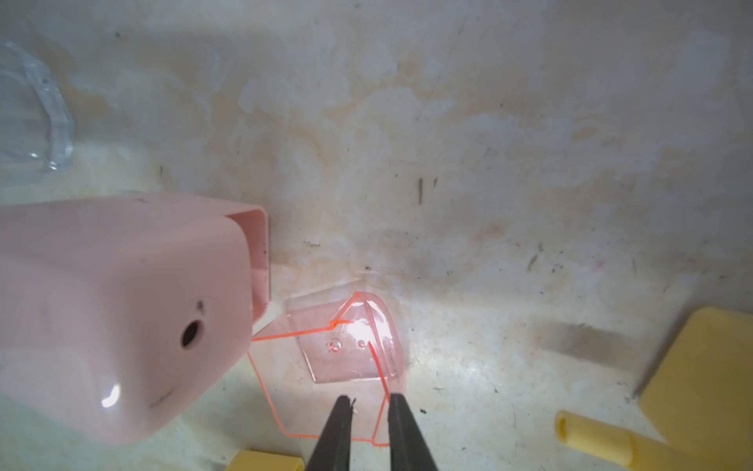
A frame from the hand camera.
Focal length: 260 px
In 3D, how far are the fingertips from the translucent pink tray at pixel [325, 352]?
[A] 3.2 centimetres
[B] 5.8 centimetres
[B]
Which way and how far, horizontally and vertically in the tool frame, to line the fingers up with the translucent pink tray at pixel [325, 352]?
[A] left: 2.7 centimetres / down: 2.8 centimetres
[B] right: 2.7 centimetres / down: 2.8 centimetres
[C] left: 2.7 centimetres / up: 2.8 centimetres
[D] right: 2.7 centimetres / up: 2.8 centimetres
[A]
